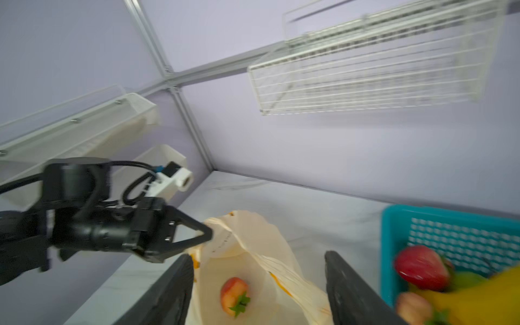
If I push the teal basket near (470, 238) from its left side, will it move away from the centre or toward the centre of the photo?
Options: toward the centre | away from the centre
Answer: away from the centre
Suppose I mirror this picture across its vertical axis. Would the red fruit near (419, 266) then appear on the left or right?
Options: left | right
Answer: left
